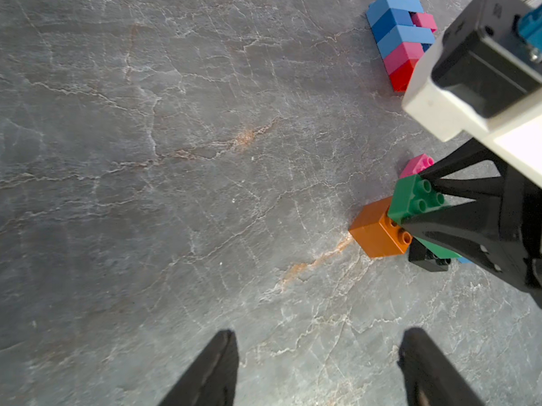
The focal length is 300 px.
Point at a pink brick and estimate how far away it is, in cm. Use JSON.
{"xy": [411, 50], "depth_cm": 32.5}
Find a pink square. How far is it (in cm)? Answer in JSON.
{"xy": [423, 19], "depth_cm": 35.7}
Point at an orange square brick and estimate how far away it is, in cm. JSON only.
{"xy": [381, 237], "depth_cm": 23.5}
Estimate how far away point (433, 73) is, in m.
0.114
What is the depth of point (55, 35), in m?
0.182
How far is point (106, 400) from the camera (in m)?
0.151
